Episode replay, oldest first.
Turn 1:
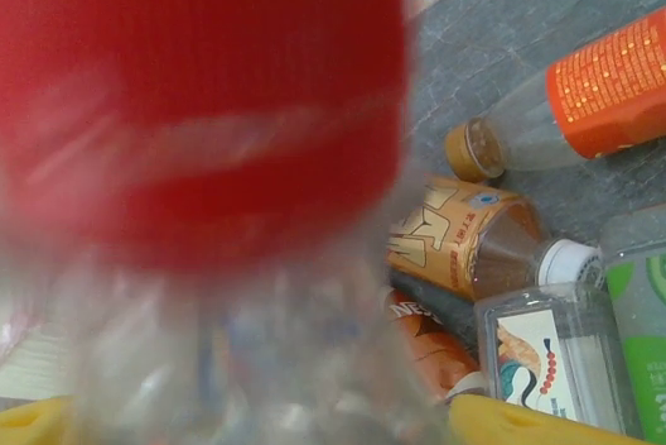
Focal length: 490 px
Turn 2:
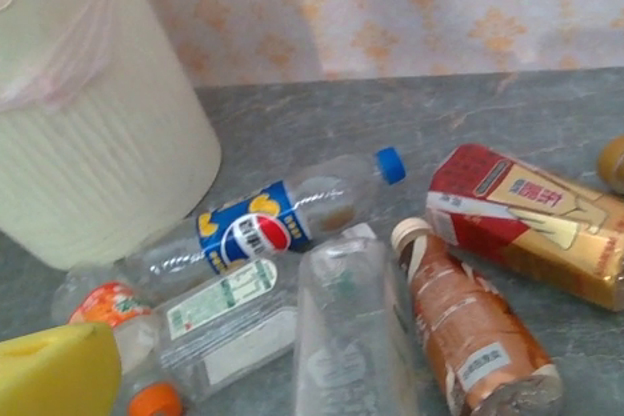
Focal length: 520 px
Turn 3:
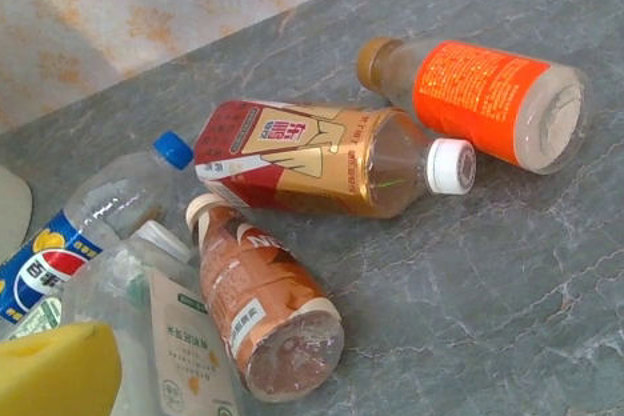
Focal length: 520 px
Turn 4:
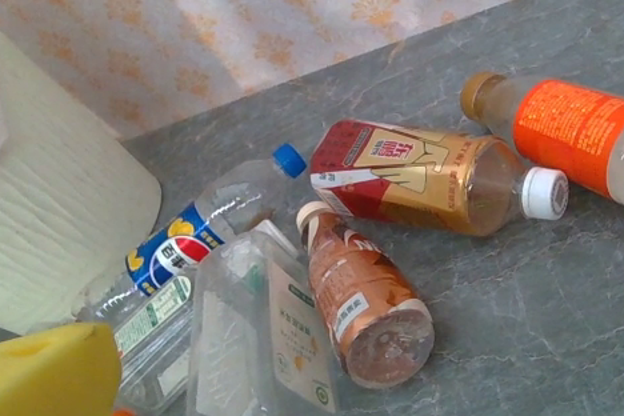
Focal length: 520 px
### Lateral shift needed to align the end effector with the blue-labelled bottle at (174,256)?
167 millimetres to the left

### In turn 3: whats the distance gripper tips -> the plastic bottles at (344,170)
around 197 millimetres

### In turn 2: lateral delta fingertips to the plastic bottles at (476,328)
54 millimetres to the right

